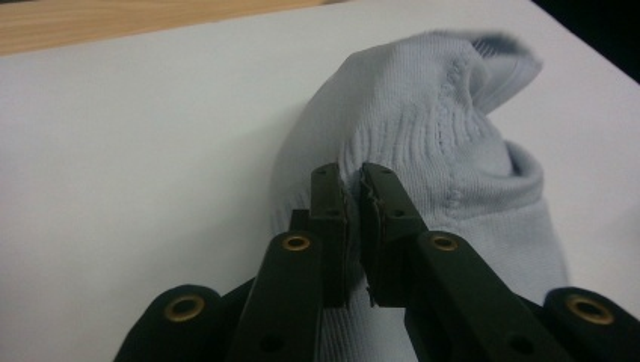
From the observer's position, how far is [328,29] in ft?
1.037

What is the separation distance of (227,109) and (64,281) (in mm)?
143

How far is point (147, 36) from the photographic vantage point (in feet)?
0.876

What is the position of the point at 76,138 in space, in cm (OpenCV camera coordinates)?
(-15.5, -2.7, 20.7)

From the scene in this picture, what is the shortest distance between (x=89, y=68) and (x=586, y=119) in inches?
17.27

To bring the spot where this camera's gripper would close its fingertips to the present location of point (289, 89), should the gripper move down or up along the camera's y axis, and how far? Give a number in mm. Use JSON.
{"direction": "up", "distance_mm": 80}

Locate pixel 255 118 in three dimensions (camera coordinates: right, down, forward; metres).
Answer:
(-0.046, -0.046, 0.242)

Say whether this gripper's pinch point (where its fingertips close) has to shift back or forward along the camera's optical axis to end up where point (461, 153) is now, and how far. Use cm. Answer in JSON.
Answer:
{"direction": "forward", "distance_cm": 4.3}

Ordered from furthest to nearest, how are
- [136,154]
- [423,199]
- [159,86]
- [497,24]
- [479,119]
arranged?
1. [497,24]
2. [159,86]
3. [136,154]
4. [479,119]
5. [423,199]

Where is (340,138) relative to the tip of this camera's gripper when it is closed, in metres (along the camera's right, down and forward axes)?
(-0.001, -0.025, 0.030)

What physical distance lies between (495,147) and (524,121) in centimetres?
16.6

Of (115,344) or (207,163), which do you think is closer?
(115,344)

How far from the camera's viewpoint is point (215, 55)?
0.883 ft

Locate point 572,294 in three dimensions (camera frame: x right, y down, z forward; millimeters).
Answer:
(46, 21, 59)

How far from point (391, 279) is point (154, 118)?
208 mm

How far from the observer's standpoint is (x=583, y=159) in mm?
286

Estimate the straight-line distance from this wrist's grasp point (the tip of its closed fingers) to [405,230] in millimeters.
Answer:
36

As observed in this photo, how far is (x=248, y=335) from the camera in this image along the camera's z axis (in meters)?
0.049

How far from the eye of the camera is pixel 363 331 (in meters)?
0.097

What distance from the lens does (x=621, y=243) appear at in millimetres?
244

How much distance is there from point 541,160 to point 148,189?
302mm

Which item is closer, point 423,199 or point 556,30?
point 423,199

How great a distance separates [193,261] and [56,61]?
189 mm

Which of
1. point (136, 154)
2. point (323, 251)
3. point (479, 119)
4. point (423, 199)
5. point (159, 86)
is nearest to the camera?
point (323, 251)

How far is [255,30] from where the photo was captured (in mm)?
295

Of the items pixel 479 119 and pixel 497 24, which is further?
pixel 497 24

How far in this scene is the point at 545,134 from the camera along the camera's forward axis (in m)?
0.294
